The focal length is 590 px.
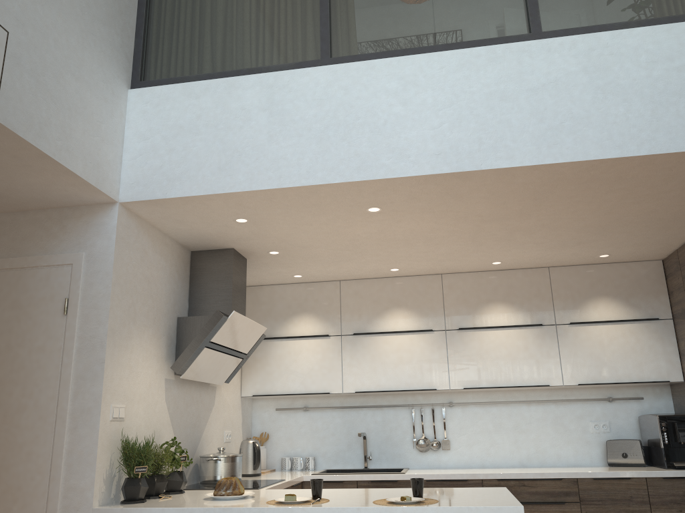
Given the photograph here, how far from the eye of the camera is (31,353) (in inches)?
121

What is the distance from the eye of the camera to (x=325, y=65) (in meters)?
3.25

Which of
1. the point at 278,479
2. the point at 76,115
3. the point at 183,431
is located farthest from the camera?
the point at 278,479

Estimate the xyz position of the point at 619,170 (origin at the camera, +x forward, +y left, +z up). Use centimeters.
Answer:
(299, -139, 43)

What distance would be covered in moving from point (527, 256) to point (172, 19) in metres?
2.96

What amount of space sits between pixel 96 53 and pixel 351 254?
2.11 meters

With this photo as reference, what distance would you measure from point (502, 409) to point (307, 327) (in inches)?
68.7

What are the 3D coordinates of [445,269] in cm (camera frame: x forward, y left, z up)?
(482, -84, -11)

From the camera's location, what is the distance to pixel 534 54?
3059mm

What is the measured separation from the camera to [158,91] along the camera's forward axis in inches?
134

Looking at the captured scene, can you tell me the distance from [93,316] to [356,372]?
7.70ft

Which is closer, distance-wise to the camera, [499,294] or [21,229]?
[21,229]

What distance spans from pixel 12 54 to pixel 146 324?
160 centimetres

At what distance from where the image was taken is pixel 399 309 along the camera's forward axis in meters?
4.93

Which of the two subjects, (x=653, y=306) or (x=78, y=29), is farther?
(x=653, y=306)

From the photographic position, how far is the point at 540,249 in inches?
170

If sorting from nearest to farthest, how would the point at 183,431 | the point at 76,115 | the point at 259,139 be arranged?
the point at 76,115 < the point at 259,139 < the point at 183,431

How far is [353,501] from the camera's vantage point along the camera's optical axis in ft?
9.15

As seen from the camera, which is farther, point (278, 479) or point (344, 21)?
point (278, 479)

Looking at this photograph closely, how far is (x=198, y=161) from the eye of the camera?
322 cm

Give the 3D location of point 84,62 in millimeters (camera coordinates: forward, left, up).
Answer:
(3009, 1308, 986)

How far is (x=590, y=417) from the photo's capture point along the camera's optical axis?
475cm

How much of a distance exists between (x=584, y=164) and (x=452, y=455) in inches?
113
